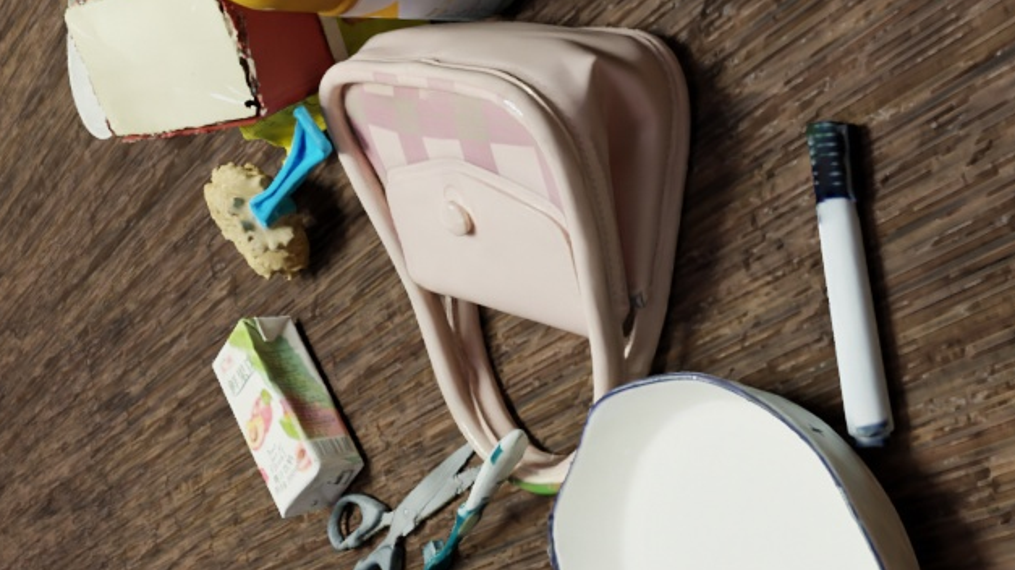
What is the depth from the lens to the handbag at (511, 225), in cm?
72.7
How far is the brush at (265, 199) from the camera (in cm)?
85.5
